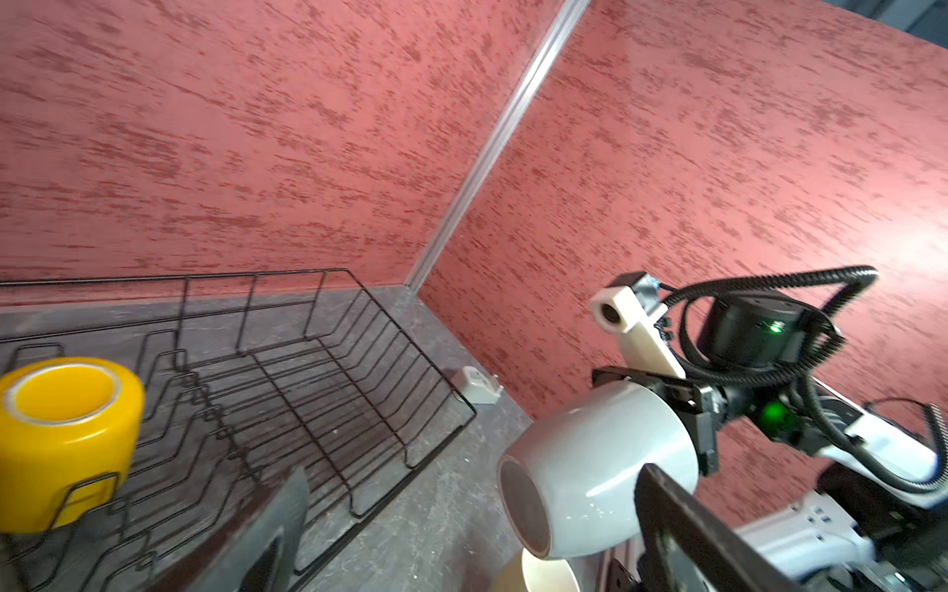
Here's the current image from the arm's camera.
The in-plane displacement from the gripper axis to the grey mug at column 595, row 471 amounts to 6.7 cm right and 7.4 cm down.
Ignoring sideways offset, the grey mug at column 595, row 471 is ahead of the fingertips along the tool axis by 5.7 cm.
